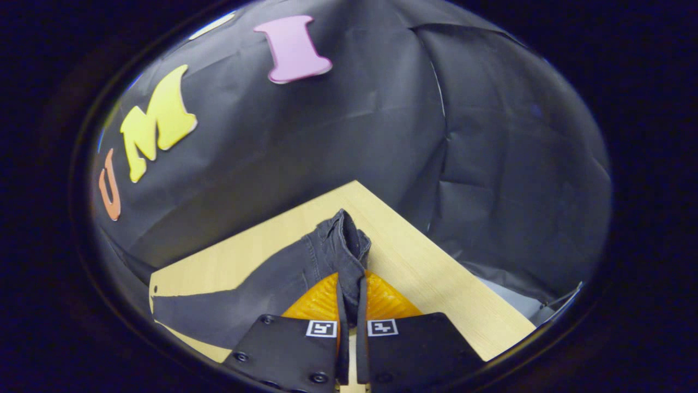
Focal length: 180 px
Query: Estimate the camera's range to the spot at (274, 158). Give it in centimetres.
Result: Approx. 40 centimetres
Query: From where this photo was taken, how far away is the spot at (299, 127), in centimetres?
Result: Approx. 39 centimetres
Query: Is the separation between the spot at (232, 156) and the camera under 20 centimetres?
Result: No
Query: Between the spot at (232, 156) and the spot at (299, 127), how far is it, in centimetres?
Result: Approx. 19 centimetres
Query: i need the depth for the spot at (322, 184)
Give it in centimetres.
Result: Approx. 51 centimetres
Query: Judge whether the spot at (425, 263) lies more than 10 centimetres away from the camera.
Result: Yes
